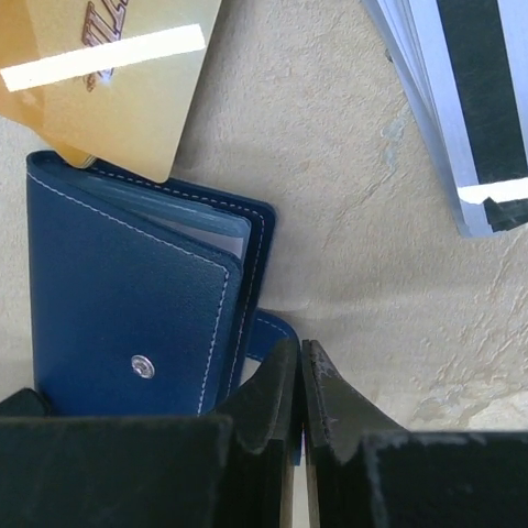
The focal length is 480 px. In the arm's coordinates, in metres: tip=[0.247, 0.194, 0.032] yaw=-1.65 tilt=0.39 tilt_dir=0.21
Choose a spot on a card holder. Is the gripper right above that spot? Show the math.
Card holder: at (144, 296)
Spot straight below the gripper: (309, 313)
Error right in the picture ~ -0.047 m
Error up in the picture ~ 0.019 m
Picture right, in the arm's axes = (cos(yaw), sin(yaw)) = (cos(-1.65), sin(-1.65)) = (-0.079, -0.997)
Picture up, in the arm's axes = (-sin(yaw), cos(yaw)) = (0.997, -0.079)
Move = error right * picture right + error up * picture up = -0.047 * (-0.079, -0.997) + 0.019 * (0.997, -0.079) = (0.023, 0.045) m
New position = tip + move = (0.247, 0.194) + (0.023, 0.045) = (0.270, 0.239) m
Length of the move = sqrt(0.023**2 + 0.045**2) = 0.051 m
Lined up (within 0.02 m)? 0.051 >= 0.02, so no
